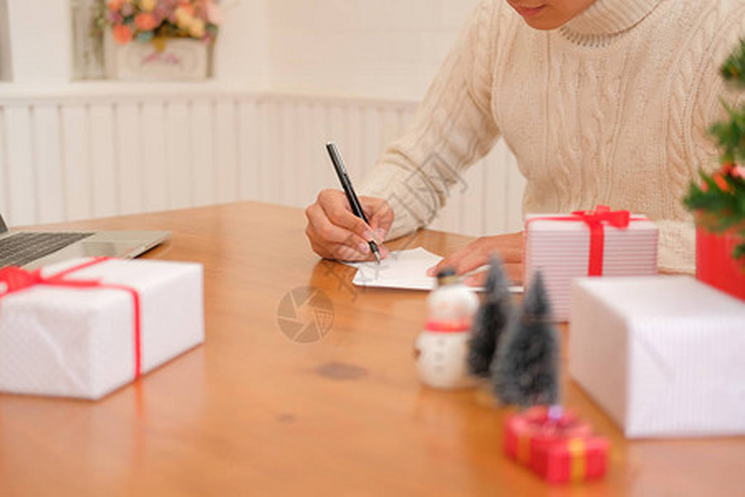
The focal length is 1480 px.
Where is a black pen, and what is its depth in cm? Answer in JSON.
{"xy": [350, 193], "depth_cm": 165.4}
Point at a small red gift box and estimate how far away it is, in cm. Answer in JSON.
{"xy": [555, 444], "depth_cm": 96.5}
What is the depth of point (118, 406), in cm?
109.4
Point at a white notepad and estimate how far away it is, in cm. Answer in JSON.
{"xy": [401, 270], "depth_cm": 149.5}
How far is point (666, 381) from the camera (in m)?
1.019
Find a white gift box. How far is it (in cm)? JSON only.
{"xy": [575, 252], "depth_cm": 127.3}
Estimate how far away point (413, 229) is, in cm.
178.5
